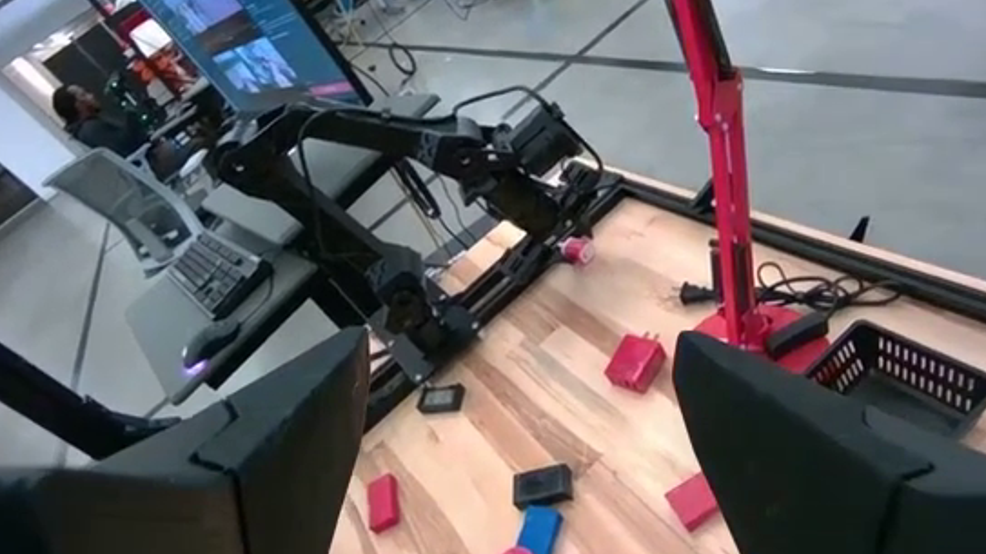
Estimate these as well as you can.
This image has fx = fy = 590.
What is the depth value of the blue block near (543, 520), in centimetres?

59 cm.

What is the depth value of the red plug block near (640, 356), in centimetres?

66 cm.

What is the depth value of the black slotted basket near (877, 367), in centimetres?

53 cm.

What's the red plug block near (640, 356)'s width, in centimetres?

5 cm.

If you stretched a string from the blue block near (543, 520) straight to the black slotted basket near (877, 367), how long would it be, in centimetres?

34 cm.

